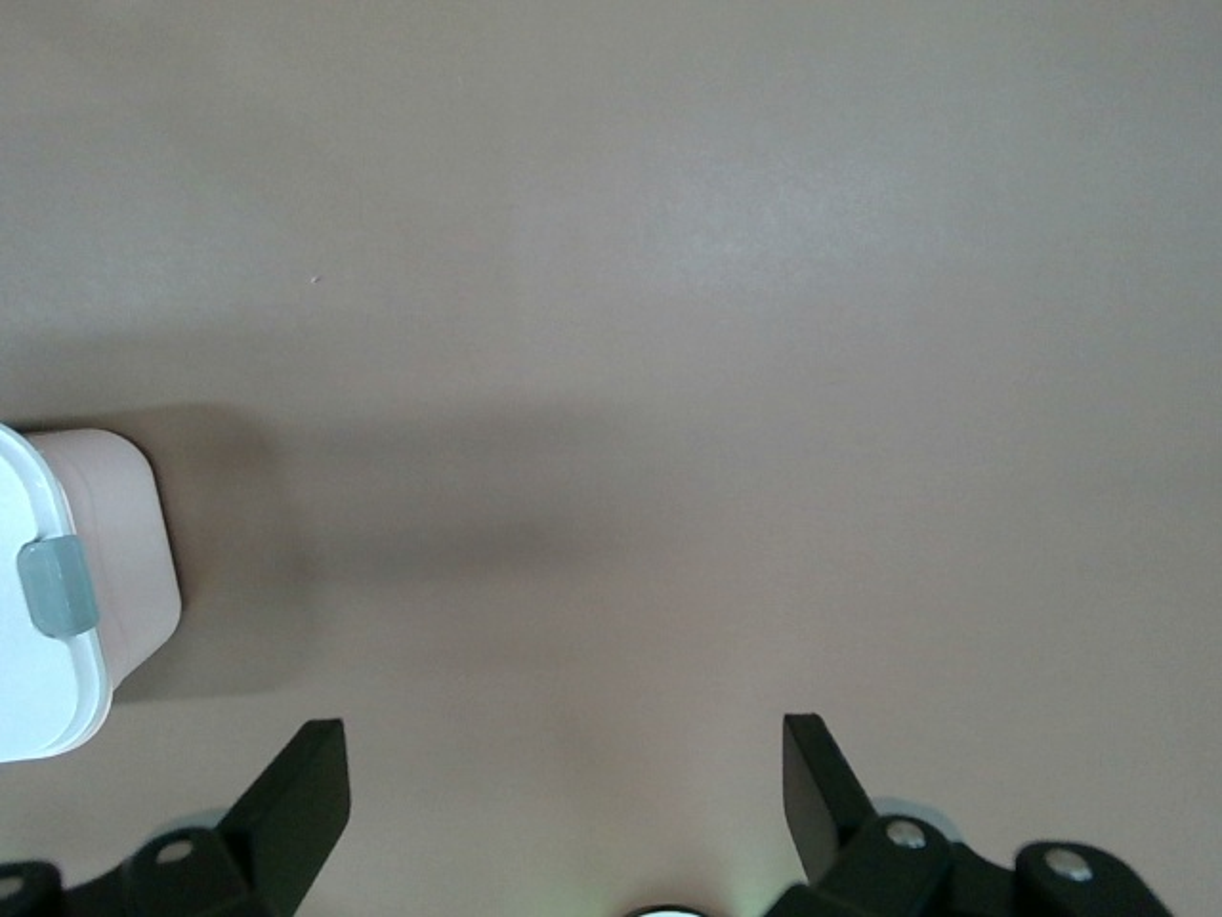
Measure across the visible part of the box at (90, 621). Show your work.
Physical span ≈ 22.5 cm
Edge pixels: (90, 430), (90, 736)
Span in the image = 736 - 430 = 306 px
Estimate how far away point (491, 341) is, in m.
0.58
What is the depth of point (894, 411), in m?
0.59
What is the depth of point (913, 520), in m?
0.60
